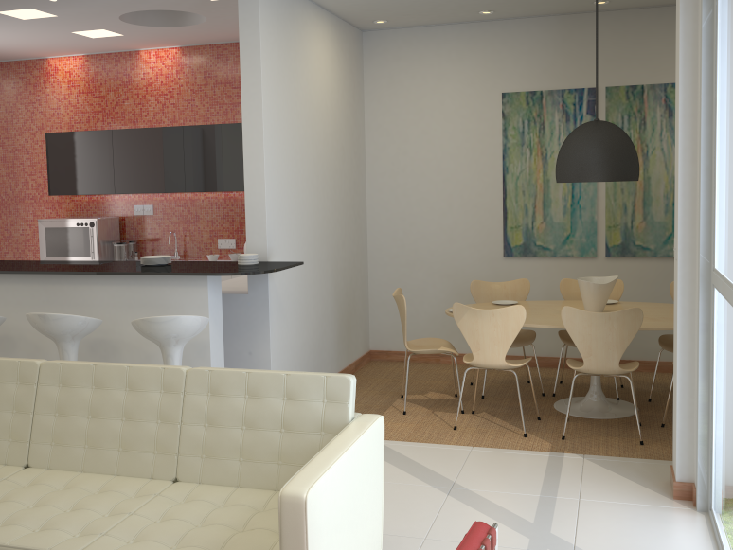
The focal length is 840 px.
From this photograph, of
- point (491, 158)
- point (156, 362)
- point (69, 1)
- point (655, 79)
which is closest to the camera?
point (156, 362)

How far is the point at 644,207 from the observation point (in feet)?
24.3

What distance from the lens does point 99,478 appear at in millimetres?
3741

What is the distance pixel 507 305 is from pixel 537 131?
5.81 feet

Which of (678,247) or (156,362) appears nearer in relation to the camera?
(678,247)

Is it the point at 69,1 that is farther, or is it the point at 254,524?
the point at 69,1

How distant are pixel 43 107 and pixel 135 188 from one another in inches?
65.3

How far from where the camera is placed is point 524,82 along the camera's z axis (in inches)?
299

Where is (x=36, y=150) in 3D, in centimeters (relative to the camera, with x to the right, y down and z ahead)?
(-365, -137, 913)

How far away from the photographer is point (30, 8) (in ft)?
21.7

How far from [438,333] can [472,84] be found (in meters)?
2.36

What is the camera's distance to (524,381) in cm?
730

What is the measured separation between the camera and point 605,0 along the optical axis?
22.8 feet

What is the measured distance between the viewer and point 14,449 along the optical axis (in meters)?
3.94

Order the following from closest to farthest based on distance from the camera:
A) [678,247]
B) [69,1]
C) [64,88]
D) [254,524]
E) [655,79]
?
[254,524] → [678,247] → [69,1] → [655,79] → [64,88]

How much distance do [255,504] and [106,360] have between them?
8.11ft

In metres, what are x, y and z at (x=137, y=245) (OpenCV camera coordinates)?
(-2.45, -0.31, 8.90)

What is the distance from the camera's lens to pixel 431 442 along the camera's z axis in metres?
5.66

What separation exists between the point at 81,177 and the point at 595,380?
5.48m

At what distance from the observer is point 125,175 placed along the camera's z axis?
8.45m

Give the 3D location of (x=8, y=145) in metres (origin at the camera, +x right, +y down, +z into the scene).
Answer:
(-3.99, -1.45, 9.22)

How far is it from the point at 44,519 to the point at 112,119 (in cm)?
626

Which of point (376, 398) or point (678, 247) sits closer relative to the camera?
point (678, 247)
